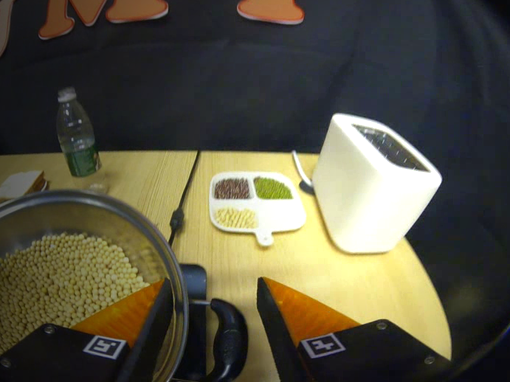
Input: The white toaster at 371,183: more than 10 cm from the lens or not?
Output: yes
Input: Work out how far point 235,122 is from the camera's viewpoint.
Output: ~61.5 cm
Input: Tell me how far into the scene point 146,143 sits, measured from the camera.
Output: ~60.9 cm
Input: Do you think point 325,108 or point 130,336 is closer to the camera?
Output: point 130,336
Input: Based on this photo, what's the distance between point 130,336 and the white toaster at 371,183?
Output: ~29.0 cm
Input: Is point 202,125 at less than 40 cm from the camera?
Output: no
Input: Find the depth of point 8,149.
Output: ~49.5 cm
